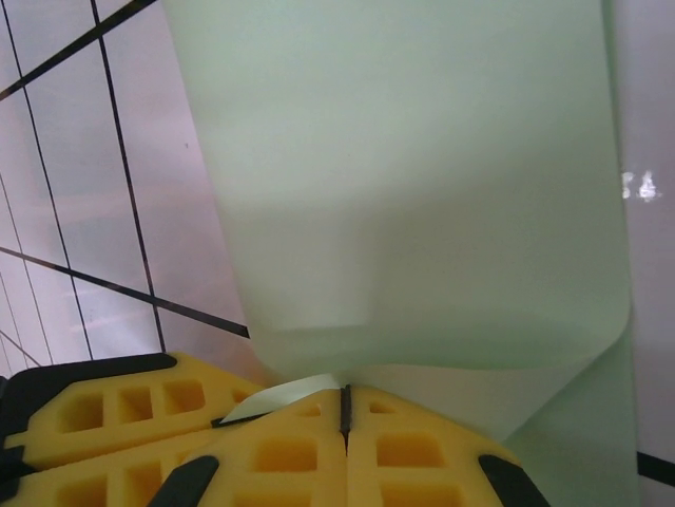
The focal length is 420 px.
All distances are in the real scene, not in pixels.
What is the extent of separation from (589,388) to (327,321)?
57 millimetres

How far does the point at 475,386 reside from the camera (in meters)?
0.078

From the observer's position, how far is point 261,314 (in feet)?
0.399

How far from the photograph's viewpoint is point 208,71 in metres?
0.111

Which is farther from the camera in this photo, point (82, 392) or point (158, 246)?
point (158, 246)

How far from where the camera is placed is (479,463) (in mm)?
60

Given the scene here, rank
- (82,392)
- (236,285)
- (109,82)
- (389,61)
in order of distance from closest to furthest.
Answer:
(389,61) < (82,392) < (236,285) < (109,82)

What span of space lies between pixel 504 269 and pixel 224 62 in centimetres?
8.5

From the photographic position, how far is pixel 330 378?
10.1 centimetres

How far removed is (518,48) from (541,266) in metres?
0.034

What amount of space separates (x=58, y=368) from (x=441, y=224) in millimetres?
104

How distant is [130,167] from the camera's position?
15.4 centimetres

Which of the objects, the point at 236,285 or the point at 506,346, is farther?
the point at 236,285

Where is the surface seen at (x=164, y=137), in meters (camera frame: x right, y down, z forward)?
(-0.056, -0.039, 0.133)

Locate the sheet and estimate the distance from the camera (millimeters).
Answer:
[422, 180], 77 millimeters

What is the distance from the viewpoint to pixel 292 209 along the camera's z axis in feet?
0.334

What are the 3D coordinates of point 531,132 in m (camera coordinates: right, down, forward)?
(0.030, -0.019, 0.064)

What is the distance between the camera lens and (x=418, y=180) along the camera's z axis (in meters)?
0.078
